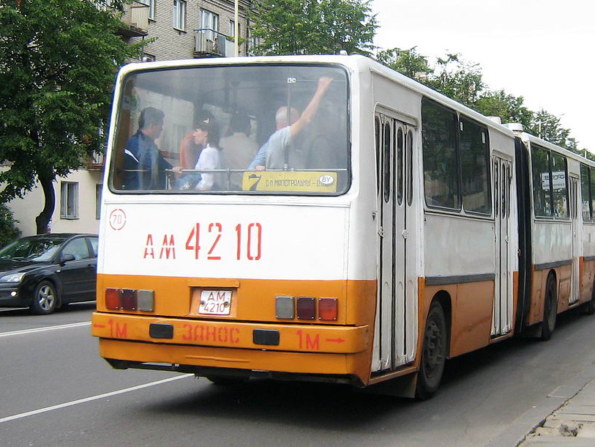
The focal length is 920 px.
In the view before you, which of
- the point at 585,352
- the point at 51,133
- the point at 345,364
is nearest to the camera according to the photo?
the point at 345,364

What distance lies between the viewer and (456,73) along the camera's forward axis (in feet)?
155

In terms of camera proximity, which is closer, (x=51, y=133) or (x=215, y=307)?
(x=215, y=307)

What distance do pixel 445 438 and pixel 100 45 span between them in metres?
20.2

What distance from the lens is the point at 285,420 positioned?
753 cm

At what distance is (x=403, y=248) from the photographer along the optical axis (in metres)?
7.68

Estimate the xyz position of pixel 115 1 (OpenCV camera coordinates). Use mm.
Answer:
(-5227, -6400, 26753)

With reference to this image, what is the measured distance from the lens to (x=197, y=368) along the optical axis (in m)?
7.32

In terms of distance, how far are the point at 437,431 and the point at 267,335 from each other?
5.29 feet

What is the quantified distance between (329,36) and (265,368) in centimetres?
3546

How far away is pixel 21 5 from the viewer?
81.6 feet

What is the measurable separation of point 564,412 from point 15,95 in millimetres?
20805

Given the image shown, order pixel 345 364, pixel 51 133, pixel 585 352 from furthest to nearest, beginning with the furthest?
pixel 51 133 > pixel 585 352 > pixel 345 364

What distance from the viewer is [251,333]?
6.91 metres

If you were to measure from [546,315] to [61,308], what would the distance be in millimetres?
10562

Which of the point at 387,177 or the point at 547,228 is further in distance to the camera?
the point at 547,228

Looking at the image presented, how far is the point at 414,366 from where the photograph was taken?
25.8ft

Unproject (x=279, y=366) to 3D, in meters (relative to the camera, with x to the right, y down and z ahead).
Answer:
(-0.14, 1.06, 6.89)

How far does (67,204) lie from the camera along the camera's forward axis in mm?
39701

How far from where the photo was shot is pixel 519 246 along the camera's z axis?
12233 mm

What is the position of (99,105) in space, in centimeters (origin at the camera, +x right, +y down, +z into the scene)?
(-551, -328, 2590)

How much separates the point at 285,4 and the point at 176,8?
8261 millimetres

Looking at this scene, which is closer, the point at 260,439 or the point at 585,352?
the point at 260,439
